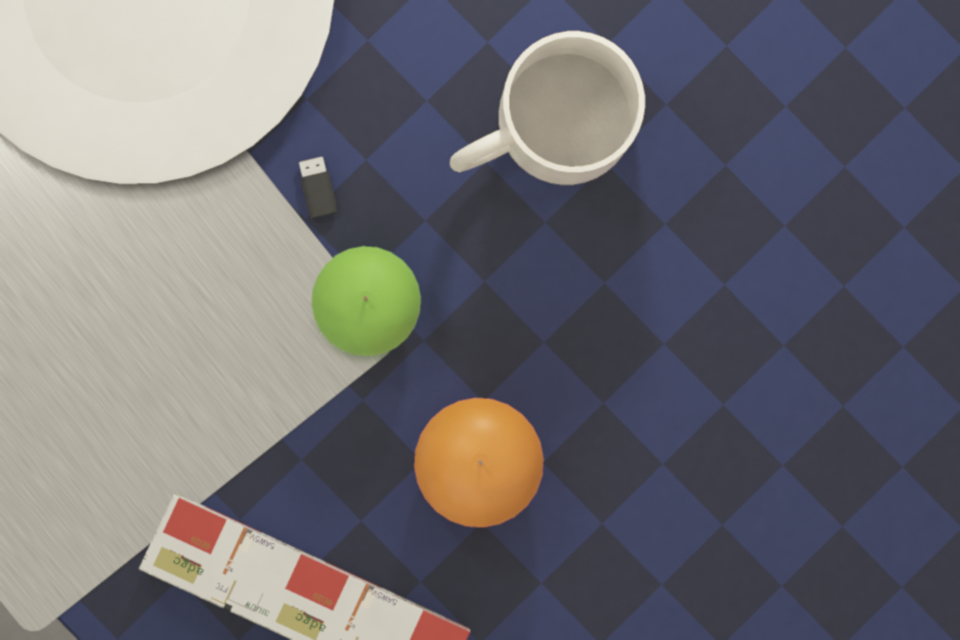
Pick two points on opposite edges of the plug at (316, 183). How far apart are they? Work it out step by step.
Physical span ≈ 3.4 cm
Opposite edges: (310, 159), (324, 215)
Span in pixels = √((324 − 310)² + (215 − 159)²) = 58 px
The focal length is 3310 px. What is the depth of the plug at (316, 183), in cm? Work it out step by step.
Depth = focal length × physical span ÷ span in pixels = 3310 × 3.4 ÷ 58 = 194.0 cm
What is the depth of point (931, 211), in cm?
195.4
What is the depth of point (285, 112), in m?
1.923
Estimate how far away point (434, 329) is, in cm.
194.4
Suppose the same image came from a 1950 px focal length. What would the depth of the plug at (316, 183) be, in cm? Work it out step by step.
Depth = focal length × physical span ÷ span in pixels = 1950 × 3.4 ÷ 58 = 114.3 cm
